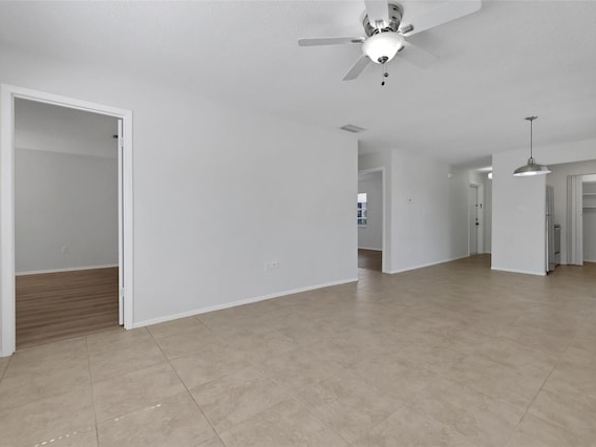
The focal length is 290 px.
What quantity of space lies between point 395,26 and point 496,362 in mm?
2627

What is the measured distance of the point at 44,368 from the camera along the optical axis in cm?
231

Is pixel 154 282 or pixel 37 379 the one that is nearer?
pixel 37 379

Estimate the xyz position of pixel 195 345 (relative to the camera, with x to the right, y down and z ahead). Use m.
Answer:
(-0.93, 1.11, 2.67)

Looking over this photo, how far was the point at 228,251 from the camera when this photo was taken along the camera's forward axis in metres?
3.75

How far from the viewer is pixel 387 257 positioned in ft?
19.9

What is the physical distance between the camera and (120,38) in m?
2.39

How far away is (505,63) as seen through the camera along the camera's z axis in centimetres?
262

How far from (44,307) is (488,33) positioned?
5.63 metres

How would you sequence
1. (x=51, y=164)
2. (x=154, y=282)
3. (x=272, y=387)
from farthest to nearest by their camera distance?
(x=51, y=164)
(x=154, y=282)
(x=272, y=387)

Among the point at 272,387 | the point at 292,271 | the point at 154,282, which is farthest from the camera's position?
the point at 292,271

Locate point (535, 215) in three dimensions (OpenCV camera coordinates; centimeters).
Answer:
(479, -16, 574)

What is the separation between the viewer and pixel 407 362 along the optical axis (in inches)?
90.7

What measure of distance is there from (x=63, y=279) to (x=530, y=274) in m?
9.14

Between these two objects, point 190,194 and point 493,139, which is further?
point 493,139

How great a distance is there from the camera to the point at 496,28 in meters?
2.14

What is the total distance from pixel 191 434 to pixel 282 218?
2960 millimetres

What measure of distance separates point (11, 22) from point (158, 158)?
141 centimetres

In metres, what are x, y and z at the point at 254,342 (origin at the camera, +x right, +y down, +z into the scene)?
(-0.40, 1.11, 2.73)

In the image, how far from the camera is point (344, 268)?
5.09 metres

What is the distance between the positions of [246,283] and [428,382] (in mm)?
2496

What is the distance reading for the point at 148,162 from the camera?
316cm

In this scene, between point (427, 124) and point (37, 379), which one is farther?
point (427, 124)
